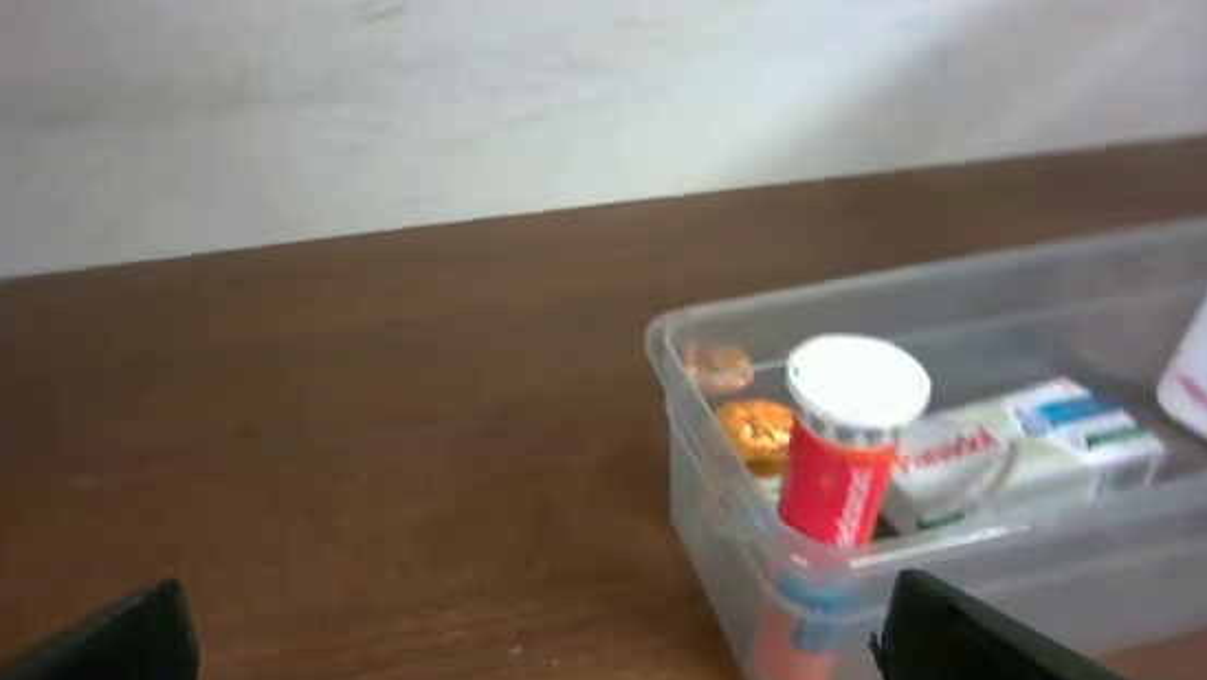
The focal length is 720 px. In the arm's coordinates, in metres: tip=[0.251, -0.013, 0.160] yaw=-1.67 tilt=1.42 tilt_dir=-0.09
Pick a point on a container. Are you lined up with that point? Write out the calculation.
Container: at (1117, 575)
Where the gripper would land, going straight down: below the image
Offset right in the image ≈ 0.173 m
Offset up in the image ≈ 0.087 m
Image right, in the arm's axes = (cos(yaw), sin(yaw)) = (cos(-1.67), sin(-1.67)) = (-0.099, -0.995)
Image up, in the arm's axes = (-sin(yaw), cos(yaw)) = (0.995, -0.099)
Move = offset right × image right + offset up × image up = 0.173 × (-0.099, -0.995) + 0.087 × (0.995, -0.099) = (0.069, -0.181) m
Goal = tip + move = (0.251, -0.013) + (0.069, -0.181) = (0.320, -0.194) m
Length of the move = √(0.069² + (-0.181)²) = 0.194 m
Lined up (within 0.02 m)? 0.194 ≥ 0.02, so no
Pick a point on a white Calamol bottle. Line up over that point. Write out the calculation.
White Calamol bottle: at (1205, 377)
Where the gripper would land, going straight down: below the image
Offset right in the image ≈ 0.300 m
Offset up in the image ≈ 0.209 m
Image right, in the arm's axes = (cos(yaw), sin(yaw)) = (cos(-1.67), sin(-1.67)) = (-0.099, -0.995)
Image up, in the arm's axes = (-sin(yaw), cos(yaw)) = (0.995, -0.099)
Move = offset right × image right + offset up × image up = 0.300 × (-0.099, -0.995) + 0.209 × (0.995, -0.099) = (0.178, -0.319) m
Goal = tip + move = (0.251, -0.013) + (0.178, -0.319) = (0.429, -0.332) m
Length of the move = √(0.178² + (-0.319)²) = 0.365 m
Lined up before moving (within 0.02 m)? 0.365 ≥ 0.02, so no
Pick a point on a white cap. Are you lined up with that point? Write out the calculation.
White cap: at (858, 381)
Where the gripper would land, going straight down: below the image
Offset right in the image ≈ 0.079 m
Offset up in the image ≈ 0.089 m
Image right, in the arm's axes = (cos(yaw), sin(yaw)) = (cos(-1.67), sin(-1.67)) = (-0.099, -0.995)
Image up, in the arm's axes = (-sin(yaw), cos(yaw)) = (0.995, -0.099)
Move = offset right × image right + offset up × image up = 0.079 × (-0.099, -0.995) + 0.089 × (0.995, -0.099) = (0.081, -0.087) m
Goal = tip + move = (0.251, -0.013) + (0.081, -0.087) = (0.332, -0.100) m
Length of the move = √(0.081² + (-0.087)²) = 0.119 m
Lined up (within 0.02 m)? 0.119 ≥ 0.02, so no
